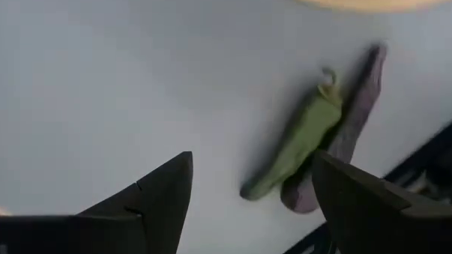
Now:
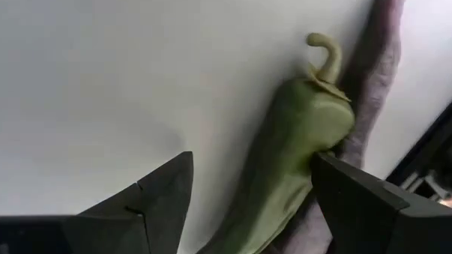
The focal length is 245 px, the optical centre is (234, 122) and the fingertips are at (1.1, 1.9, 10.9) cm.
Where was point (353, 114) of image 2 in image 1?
[344, 112]
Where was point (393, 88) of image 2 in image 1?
[377, 104]
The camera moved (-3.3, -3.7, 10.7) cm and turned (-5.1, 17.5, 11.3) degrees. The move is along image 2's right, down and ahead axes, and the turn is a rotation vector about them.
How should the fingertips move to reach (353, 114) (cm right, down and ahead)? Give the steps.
Match in image 1: (344, 112)
Lens distortion: small
Corrected for the turn = (344, 112) rotated by (5.1, -17.5, -11.3) degrees = (258, 79)
Parallax in x = 258 - 353 = -95 px
Pixels from centre = 258 - 234 = 24 px
Depth = (focal length · move right - pixels from centre · move ahead) / parallax = (245 · (-3.3) - 24 · 10.7) / (-95) = (-808.5 - 256.8) / (-95) = -1065.3 / (-95) = 11.2 cm
Right of the camera = (x - centre x) · depth / focal length = (353 - 234) · 11.2 / 245 = 5.4 cm
Down from the camera = (y - centre y) · depth / focal length = (114 - 122) · 11.2 / 245 = -0.4 cm
From the fingertips = (right, down, depth) - fingertips = (5.4, -0.4, 11.2) - (1.1, 1.9, 10.9) = (4.3, -2.3, 0.3) cm
Between the fingers? no
